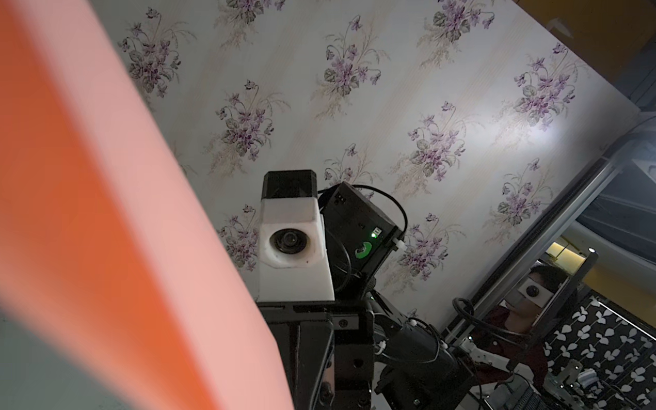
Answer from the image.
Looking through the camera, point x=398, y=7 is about 27 inches away.
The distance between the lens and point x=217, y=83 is 27 inches.
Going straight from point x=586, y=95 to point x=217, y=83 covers 27 inches.
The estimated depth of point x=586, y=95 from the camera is 28 inches.
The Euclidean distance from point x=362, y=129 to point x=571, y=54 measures 15 inches.
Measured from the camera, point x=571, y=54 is 27 inches away.
